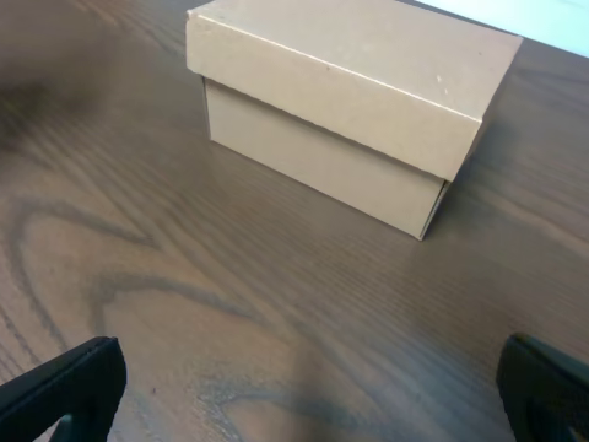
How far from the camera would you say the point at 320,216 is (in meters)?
0.290

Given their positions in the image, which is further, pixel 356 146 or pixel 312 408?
pixel 356 146

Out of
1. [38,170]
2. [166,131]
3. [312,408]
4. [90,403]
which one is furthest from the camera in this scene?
[166,131]

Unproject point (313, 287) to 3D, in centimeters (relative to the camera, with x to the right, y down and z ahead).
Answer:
(1.2, 4.2, 25.2)

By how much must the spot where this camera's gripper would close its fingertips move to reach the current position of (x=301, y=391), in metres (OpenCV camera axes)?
(0.001, 0.055, 0.116)

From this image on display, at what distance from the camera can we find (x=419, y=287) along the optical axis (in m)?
0.255

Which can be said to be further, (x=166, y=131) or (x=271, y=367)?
(x=166, y=131)

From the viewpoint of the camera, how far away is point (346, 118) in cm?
23.7

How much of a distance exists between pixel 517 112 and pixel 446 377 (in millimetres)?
301

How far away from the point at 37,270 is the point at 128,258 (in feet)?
0.176

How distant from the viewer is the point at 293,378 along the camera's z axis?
0.702 feet

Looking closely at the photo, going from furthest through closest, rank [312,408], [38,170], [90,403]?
[38,170]
[312,408]
[90,403]

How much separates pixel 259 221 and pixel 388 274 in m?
0.096

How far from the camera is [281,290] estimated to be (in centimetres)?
24.9

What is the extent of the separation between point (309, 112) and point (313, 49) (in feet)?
0.120

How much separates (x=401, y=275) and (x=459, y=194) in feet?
0.324

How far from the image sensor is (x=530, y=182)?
0.328 meters

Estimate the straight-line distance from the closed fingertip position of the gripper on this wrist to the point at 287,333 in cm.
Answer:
14.0

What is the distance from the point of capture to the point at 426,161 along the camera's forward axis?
223 millimetres

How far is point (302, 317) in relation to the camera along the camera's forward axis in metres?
0.238

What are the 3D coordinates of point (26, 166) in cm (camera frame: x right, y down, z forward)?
(-20.5, -4.2, 30.9)

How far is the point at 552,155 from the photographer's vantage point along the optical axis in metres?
0.353

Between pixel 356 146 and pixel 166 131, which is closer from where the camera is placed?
pixel 356 146

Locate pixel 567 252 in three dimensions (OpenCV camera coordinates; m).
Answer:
(0.198, 0.023, 0.280)

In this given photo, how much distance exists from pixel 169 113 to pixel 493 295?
0.991 ft

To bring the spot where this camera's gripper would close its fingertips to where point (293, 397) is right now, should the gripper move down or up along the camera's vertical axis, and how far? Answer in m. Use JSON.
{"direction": "down", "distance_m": 0.058}

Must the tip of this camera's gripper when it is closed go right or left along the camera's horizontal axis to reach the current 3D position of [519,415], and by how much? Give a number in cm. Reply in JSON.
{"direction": "right", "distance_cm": 4.5}
